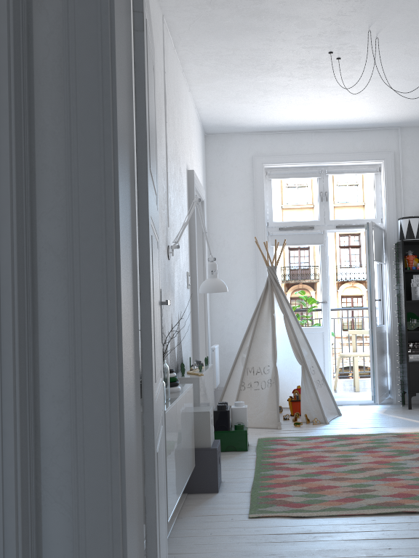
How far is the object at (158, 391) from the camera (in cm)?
281.3
